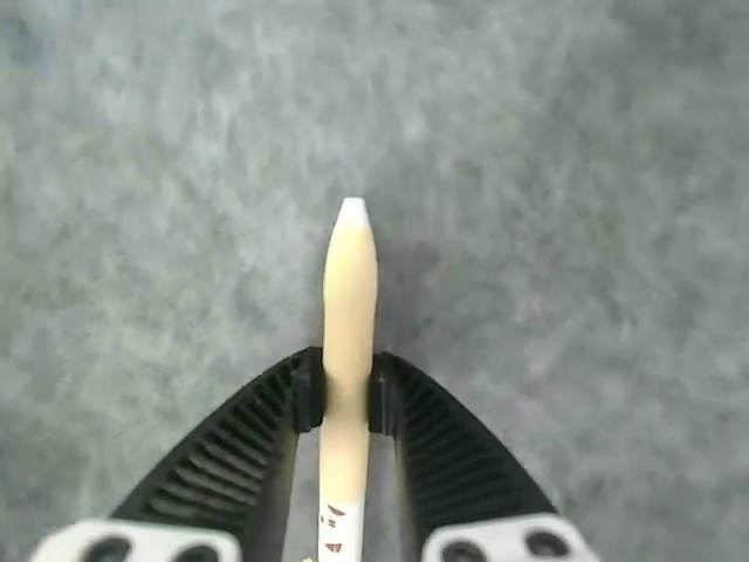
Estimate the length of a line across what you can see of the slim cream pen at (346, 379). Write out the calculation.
True size ≈ 1.0 cm
Edge pixels: (323, 379), (369, 380)
Size in pixels = √((369 − 323)² + (380 − 379)²) = 46 px
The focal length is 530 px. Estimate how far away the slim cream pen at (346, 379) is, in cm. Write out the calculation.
Depth = focal length × true size / size in pixels = 530 × 1.0 / 46 = 11.5 cm
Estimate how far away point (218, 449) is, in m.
0.093
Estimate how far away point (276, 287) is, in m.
0.123
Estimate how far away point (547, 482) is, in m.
0.135
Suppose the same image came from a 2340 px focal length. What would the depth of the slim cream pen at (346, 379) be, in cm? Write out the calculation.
Depth = focal length × true size / size in pixels = 2340 × 1.0 / 46 = 50.9 cm
